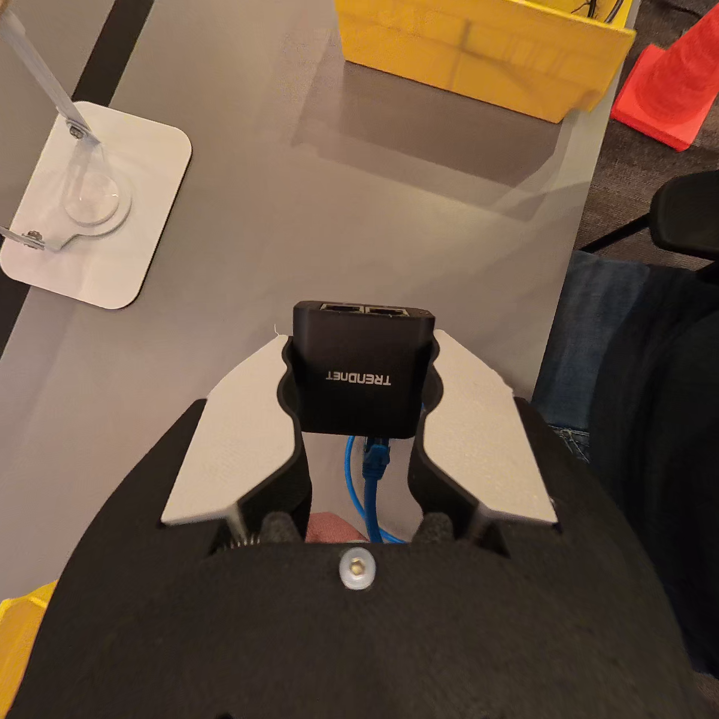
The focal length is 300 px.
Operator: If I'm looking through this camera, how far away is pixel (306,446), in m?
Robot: 0.325 metres.
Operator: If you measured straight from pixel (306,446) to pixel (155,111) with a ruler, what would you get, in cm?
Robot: 43.4 centimetres.
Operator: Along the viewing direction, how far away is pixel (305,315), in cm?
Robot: 11.2 centimetres.
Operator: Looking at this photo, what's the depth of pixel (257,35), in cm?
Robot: 36.8 centimetres.
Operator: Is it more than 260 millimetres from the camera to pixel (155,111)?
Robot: Yes.
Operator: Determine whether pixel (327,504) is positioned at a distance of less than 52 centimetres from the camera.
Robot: Yes.
